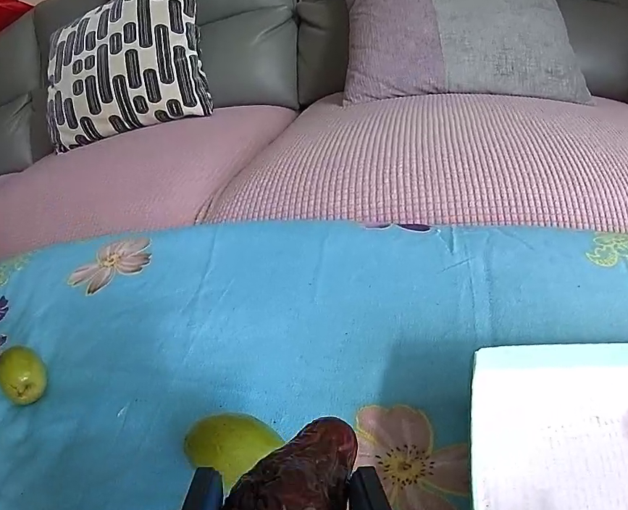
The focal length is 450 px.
### the depth at pixel column 394, row 403 (millimetres)?
214 mm

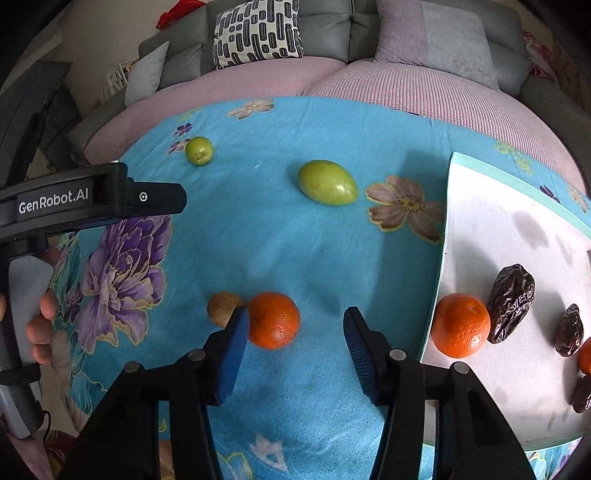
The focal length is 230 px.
### the depth at pixel column 207, row 169 (millimetres)?
256 mm

